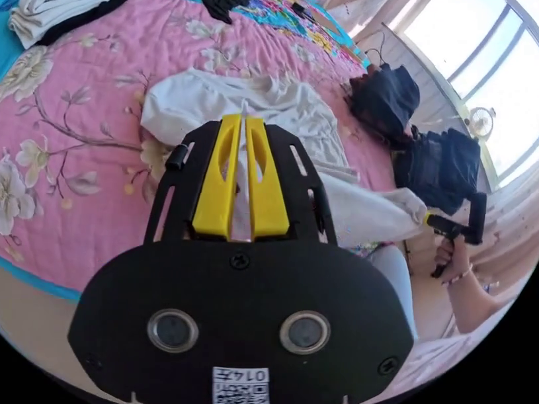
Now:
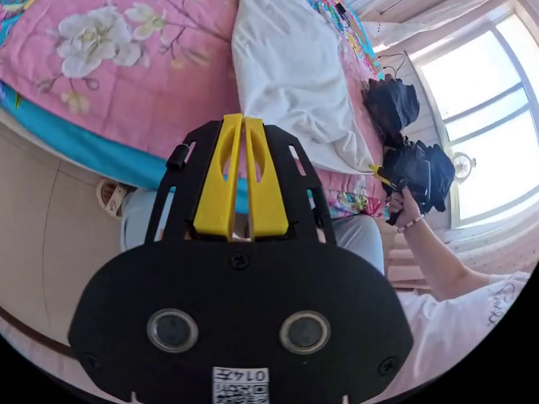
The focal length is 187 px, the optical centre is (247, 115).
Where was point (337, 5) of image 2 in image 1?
[293, 6]
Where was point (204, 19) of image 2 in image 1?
[88, 127]
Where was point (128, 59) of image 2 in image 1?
[28, 211]
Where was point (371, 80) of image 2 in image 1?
[352, 80]
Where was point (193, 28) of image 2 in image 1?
[77, 147]
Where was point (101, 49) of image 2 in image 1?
[10, 207]
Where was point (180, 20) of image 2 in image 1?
[63, 143]
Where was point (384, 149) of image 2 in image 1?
[392, 155]
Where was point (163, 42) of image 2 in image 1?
[49, 181]
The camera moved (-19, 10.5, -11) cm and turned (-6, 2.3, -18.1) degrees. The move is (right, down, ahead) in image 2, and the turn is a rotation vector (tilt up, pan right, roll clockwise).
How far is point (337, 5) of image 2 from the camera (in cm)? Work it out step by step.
Match in image 1: (293, 6)
Lens distortion: too large to triangulate
Depth ~ 130.5 cm
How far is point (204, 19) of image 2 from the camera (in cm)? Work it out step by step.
Match in image 1: (88, 127)
Lens distortion: too large to triangulate
Depth ~ 35.4 cm
